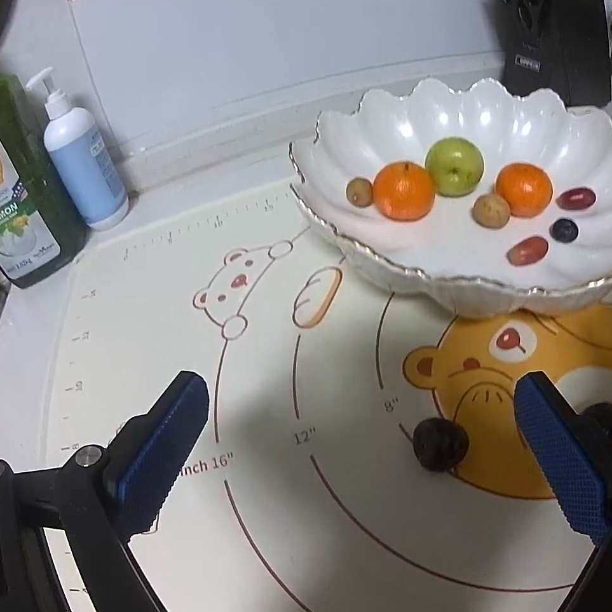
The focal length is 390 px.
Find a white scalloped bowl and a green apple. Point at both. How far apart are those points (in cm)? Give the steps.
White scalloped bowl: at (607, 139), depth ≈ 28.3 cm
Green apple: at (455, 158), depth ≈ 29.0 cm
Difference in the image plane ≈ 14.8 cm
Depth difference = 29.0 − 28.3 = 0.7 cm
Total distance = √(difference in the image plane² + depth difference²) = √(14.8² + 0.7²) = 14.8 cm
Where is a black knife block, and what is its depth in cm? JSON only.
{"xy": [553, 25], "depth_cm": 35.5}
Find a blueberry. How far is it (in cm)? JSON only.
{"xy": [564, 230], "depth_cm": 26.0}
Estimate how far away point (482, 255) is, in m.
0.27
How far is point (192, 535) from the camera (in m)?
0.15
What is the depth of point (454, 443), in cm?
16.5
